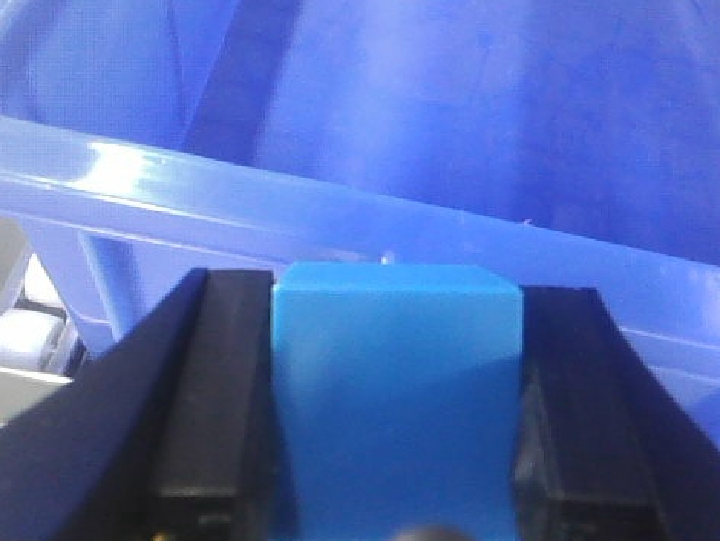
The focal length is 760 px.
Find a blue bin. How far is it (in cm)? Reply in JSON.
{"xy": [555, 60], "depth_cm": 46.2}
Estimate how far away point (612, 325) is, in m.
0.104
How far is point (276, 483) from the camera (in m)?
0.104
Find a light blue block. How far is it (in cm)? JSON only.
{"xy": [396, 373], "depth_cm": 10.1}
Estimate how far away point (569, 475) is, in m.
0.078
